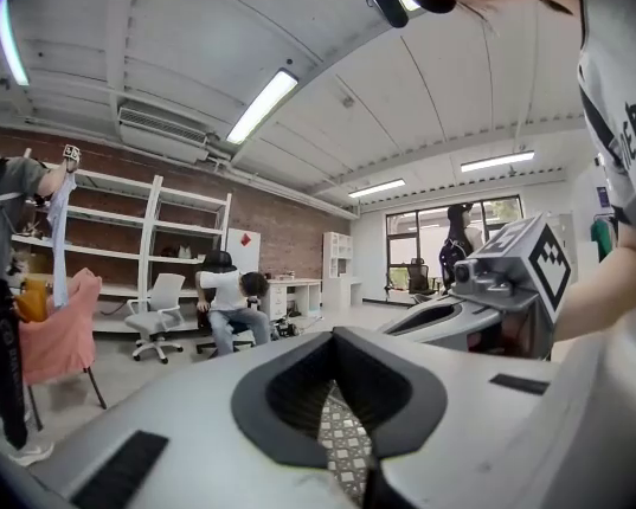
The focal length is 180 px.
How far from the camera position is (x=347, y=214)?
14.104 feet

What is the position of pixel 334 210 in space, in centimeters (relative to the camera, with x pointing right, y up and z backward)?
(38.5, 103.6, -403.9)

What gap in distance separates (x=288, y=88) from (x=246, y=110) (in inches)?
19.63

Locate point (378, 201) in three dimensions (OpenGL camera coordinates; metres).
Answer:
(1.544, 1.345, -4.281)

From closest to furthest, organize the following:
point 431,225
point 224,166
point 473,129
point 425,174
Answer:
1. point 473,129
2. point 224,166
3. point 425,174
4. point 431,225

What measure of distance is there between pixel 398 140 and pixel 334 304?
3235 mm

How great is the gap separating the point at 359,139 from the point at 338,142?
12.00 inches

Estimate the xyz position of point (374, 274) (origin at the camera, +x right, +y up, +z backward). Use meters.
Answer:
(1.407, -0.495, -4.285)

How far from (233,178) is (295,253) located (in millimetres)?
1821

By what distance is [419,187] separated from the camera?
130.29 inches

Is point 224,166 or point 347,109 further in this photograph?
point 224,166

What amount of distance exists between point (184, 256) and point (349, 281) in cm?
317.6

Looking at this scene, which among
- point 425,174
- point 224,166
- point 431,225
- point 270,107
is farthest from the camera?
point 431,225

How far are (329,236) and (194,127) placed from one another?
321.8cm

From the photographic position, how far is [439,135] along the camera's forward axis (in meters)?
1.756

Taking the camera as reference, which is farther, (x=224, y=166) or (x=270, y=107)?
(x=224, y=166)

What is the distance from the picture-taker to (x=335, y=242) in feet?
13.600

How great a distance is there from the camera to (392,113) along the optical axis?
1568mm

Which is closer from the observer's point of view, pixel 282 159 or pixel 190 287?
pixel 190 287

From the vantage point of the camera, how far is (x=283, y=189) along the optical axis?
3.131 metres

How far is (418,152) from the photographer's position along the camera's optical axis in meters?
2.137

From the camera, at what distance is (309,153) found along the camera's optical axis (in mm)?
2507

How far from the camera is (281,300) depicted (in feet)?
8.901
